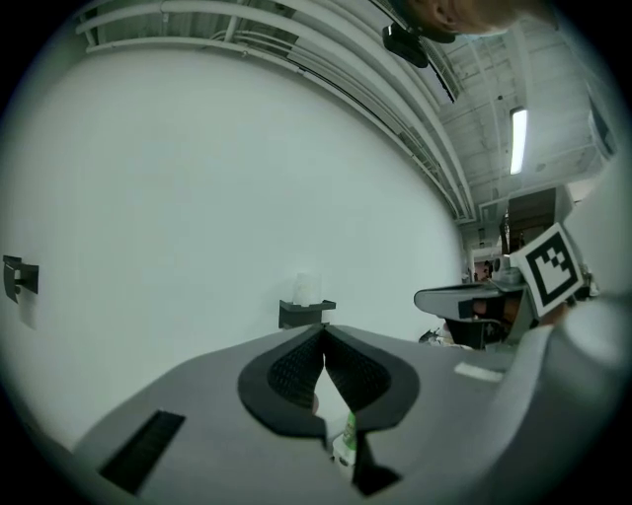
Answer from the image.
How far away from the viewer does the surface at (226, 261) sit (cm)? 42.4 cm
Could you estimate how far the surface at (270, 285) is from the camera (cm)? 48.5 cm
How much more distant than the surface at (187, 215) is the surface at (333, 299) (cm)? 23.7 cm
